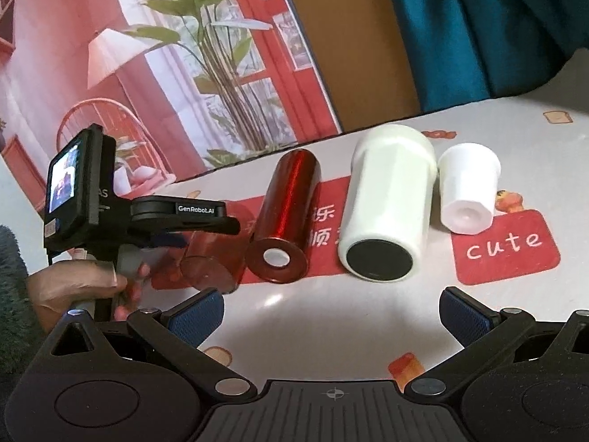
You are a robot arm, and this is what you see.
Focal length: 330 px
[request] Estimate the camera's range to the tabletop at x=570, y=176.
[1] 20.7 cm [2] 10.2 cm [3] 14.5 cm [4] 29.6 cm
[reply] [4]
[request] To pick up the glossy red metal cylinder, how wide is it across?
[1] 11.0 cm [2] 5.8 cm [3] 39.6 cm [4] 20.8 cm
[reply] [2]
